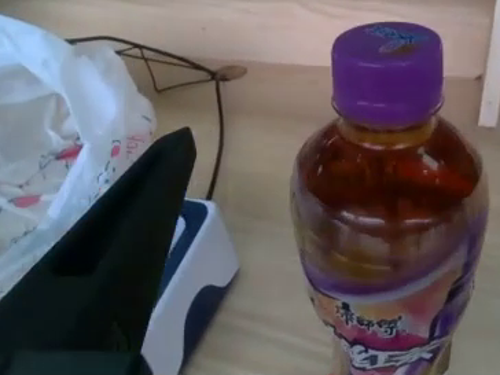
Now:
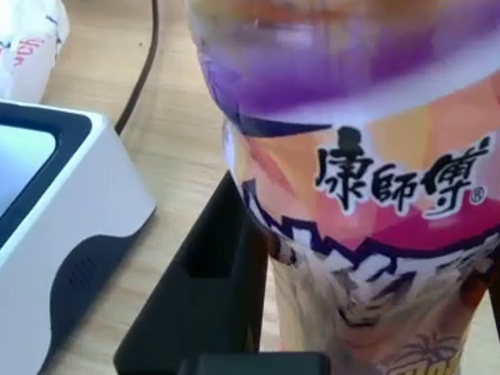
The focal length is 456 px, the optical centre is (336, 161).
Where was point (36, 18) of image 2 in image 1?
[138, 120]
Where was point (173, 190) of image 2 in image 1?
[249, 253]
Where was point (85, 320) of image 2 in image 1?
[197, 348]
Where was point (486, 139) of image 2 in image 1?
moved
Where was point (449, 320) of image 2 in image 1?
on the gripper
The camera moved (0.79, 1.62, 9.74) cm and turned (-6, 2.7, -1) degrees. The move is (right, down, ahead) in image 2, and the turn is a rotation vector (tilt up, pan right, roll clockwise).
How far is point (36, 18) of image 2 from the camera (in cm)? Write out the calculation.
Match in image 1: (138, 120)
Lens distortion: small
Corrected for the turn = (138, 120) rotated by (6, -2.7, 1) degrees = (110, 66)
Disparity in x = 110 - 36 = 74 px
Pixels from centre = 110 - 336 = -226 px
Depth = (focal length * move right - pixels from centre * move ahead) / disparity = (456 * 0.79 - (-226) * 9.74) / 74 = (360.24 - (-2201.24)) / 74 = 2561.48 / 74 = 34.6 cm
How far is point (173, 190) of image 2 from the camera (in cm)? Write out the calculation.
Match in image 1: (249, 253)
Lens distortion: small
Corrected for the turn = (249, 253) rotated by (6, -2.7, 1) degrees = (227, 203)
Disparity in x = 227 - 173 = 54 px
Pixels from centre = 227 - 336 = -109 px
Depth = (focal length * move right - pixels from centre * move ahead) / disparity = (456 * 0.79 - (-109) * 9.74) / 54 = (360.24 - (-1061.66)) / 54 = 1421.9 / 54 = 26.3 cm
